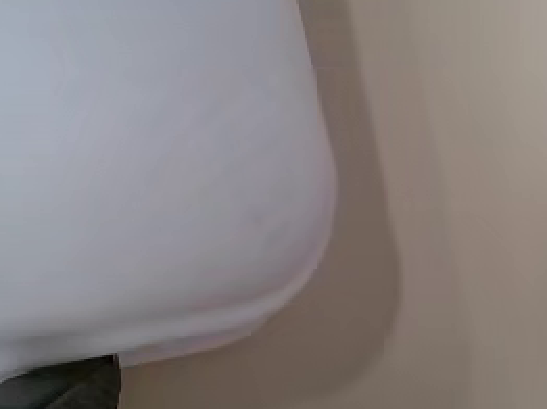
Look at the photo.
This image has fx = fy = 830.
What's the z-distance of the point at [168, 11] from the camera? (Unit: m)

0.090 m

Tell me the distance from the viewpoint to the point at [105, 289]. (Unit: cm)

8.4 cm

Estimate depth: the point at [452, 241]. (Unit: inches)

4.7 in

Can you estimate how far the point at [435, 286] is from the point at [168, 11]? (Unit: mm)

53 mm

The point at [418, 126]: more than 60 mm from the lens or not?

yes

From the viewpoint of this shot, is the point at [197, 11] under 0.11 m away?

yes

